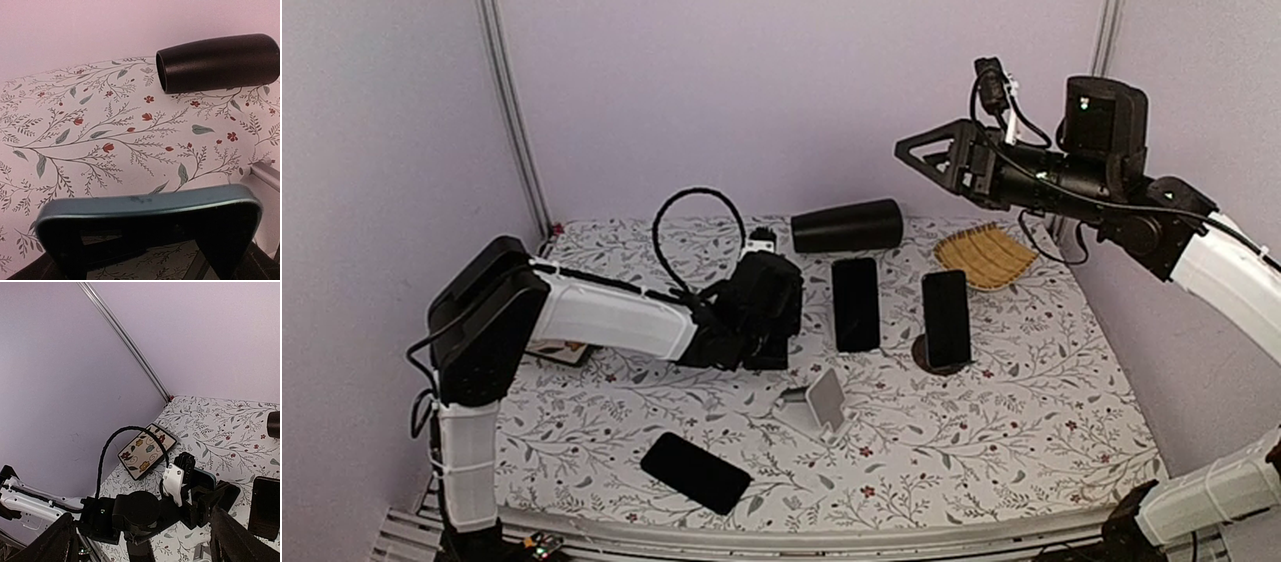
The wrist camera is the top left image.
Prompt: How much farther off is the point at (169, 133) than the point at (269, 171)? In cm, please.
Response: 9.0

Prompt: How far apart, point to point, are the point at (182, 84) and the teal-edged phone at (148, 205)? In cm, please.
Response: 25.7

Prompt: distance the point at (254, 19) and the point at (169, 133)
In cm, please.
Response: 32.7

Prompt: Kindly provide the distance between the point at (87, 16) and the point at (229, 101). In cm, please.
Response: 30.4

Prompt: Let me know the depth of the teal-edged phone at (148, 205). In cm, please.
Response: 5.6

